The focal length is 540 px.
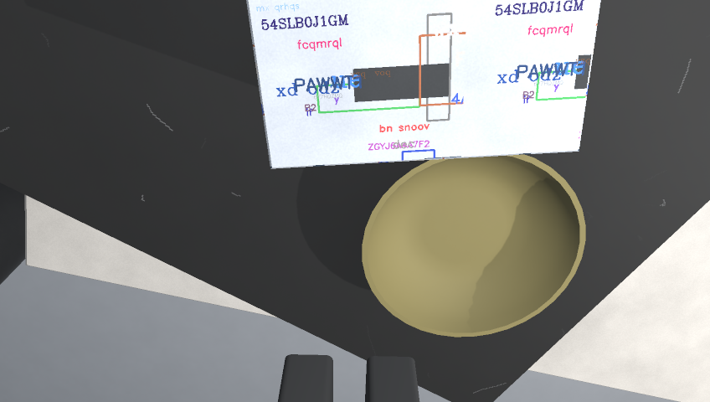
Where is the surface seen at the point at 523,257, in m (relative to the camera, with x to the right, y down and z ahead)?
(0.100, 0.033, 0.316)

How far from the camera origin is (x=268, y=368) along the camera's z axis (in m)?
1.318

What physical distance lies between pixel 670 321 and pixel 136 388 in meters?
1.308

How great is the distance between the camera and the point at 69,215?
1.020 feet

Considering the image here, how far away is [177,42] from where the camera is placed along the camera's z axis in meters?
0.266

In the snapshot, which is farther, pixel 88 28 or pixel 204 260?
pixel 204 260

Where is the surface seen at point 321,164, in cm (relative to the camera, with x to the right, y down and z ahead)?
(-1.3, -1.4, 20.0)

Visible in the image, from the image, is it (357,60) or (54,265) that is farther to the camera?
(54,265)

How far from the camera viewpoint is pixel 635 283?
336mm

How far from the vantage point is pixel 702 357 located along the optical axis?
14.38 inches

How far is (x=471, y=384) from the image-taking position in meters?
0.375

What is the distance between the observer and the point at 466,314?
32.2cm

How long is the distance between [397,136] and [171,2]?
141 mm

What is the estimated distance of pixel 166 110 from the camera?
0.282 m

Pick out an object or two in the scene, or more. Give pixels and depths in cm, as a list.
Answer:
- box [420,78]: 18.5 cm
- bowl [473,244]: 31.7 cm

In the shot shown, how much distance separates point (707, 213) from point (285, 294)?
25.7cm

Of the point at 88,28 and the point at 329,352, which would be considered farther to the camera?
the point at 329,352

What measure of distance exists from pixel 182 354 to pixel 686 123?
1.240 metres
